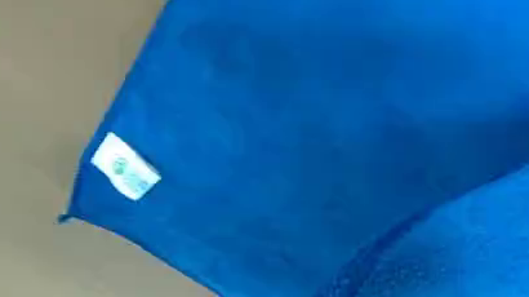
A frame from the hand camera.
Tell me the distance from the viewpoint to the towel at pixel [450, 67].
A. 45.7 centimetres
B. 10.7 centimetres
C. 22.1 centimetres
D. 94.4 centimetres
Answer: C
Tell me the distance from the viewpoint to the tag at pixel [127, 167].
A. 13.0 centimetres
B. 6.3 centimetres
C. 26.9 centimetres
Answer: C
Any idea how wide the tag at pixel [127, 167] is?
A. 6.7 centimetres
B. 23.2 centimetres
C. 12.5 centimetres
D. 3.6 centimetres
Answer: D
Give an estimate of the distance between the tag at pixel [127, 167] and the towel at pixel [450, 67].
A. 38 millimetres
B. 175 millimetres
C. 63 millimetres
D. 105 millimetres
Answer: B
